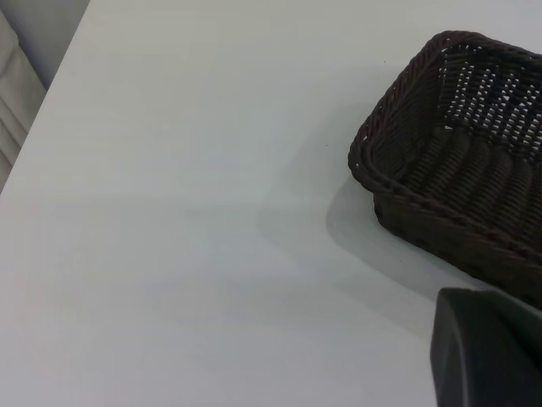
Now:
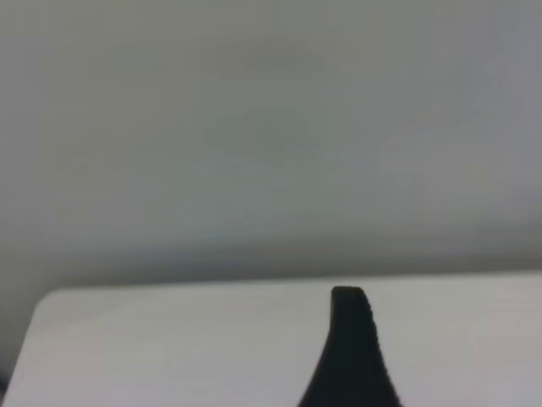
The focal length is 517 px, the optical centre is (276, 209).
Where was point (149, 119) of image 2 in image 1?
out of view
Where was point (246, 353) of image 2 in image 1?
[283, 19]
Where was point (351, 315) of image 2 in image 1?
on the gripper
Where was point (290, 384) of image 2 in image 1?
[320, 41]
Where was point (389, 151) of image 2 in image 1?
out of view
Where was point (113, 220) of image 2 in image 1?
out of view
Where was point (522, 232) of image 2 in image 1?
out of view
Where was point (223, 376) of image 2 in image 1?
[261, 32]
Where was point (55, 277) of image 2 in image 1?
out of view
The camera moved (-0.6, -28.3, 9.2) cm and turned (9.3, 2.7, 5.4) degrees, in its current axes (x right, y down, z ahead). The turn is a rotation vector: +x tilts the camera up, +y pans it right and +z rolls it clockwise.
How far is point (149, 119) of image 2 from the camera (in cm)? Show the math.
In image 1: out of view, so can't triangulate
Estimated depth ≈ 52.0 cm
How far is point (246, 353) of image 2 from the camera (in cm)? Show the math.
In image 1: (283, 19)
Lens distortion: small
With the camera's turn undone = (283, 19) rotated by (-9.3, -2.7, -5.4) degrees = (246, 111)
Disparity in y = 111 − 353 = -242 px
Pixels from centre = 111 − 209 = -98 px
Depth = (focal length × move down − pixels from centre × move ahead) / disparity = (517 × (-28.3) − (-98) × 9.2) / (-242) = (-14631.1 − (-901.6)) / (-242) = -13729.5 / (-242) = 56.7 cm
